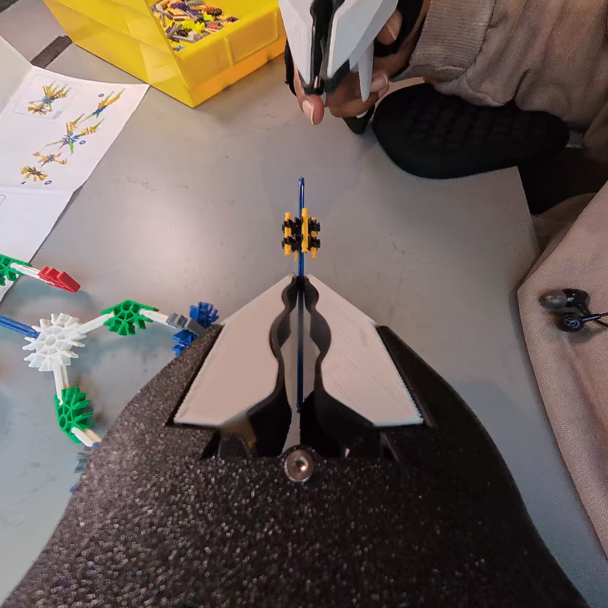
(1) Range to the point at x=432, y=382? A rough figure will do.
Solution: 3 inches
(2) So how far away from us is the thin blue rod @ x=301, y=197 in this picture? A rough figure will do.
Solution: 6 inches
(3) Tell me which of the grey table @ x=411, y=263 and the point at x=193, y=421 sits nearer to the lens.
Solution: The point at x=193, y=421
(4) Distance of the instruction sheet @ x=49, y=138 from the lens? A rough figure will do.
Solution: 11 inches
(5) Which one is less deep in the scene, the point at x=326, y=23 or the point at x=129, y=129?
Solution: The point at x=326, y=23
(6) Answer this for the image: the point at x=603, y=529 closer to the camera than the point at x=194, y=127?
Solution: Yes
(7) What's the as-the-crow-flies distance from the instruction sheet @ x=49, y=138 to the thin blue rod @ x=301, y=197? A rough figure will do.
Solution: 13 inches
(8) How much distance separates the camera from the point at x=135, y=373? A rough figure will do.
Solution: 7 inches
